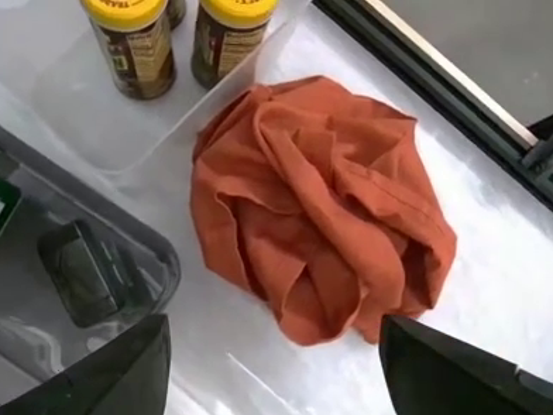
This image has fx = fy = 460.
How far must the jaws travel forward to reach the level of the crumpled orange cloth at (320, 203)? 0.181 metres
